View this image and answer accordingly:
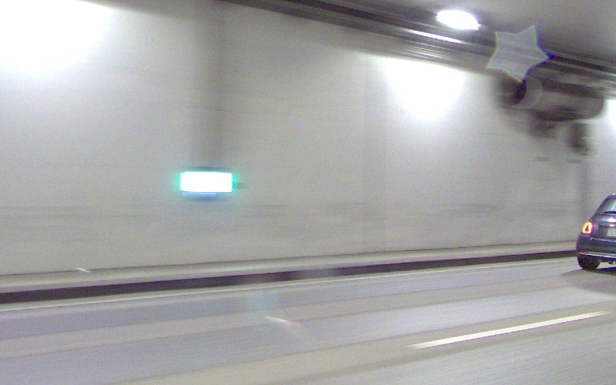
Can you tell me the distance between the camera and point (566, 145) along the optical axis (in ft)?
55.6

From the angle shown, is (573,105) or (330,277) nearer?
(330,277)

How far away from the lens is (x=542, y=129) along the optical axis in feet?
53.1

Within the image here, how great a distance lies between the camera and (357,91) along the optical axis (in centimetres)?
1202

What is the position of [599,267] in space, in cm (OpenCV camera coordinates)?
(529, 132, 1181)

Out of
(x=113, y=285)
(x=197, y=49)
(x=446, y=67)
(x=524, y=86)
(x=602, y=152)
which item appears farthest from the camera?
(x=602, y=152)

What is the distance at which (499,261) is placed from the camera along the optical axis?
12265 mm

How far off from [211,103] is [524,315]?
5598 mm

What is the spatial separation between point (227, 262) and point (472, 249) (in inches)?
228

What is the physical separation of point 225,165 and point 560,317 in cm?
540

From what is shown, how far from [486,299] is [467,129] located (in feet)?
22.0

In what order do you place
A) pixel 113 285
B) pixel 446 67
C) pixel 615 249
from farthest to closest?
pixel 446 67 > pixel 615 249 > pixel 113 285

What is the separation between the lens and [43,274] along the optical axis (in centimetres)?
787

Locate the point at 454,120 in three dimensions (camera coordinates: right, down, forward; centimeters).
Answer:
(326, -158, 1394)

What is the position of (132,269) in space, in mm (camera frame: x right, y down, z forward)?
(-2733, 1159, 8750)

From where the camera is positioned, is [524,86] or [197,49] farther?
[524,86]

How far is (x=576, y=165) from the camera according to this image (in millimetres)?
17292

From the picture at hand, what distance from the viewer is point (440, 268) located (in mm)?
11130

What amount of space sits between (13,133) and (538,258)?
1058 centimetres

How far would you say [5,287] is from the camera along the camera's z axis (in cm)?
697

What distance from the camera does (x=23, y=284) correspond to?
7334 millimetres

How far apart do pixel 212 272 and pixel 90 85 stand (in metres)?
3.31

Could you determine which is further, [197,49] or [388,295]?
[197,49]
